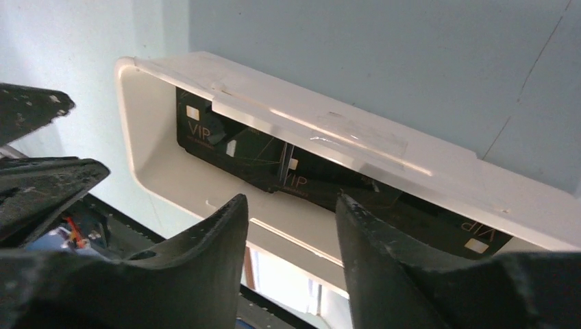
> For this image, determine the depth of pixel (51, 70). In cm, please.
That's 29.2 cm.
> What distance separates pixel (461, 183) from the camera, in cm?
Close to 13.8 cm.
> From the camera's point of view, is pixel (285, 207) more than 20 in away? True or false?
false
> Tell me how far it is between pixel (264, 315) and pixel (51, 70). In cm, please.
Roughly 35.3 cm in a straight line.
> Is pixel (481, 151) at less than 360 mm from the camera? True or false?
true
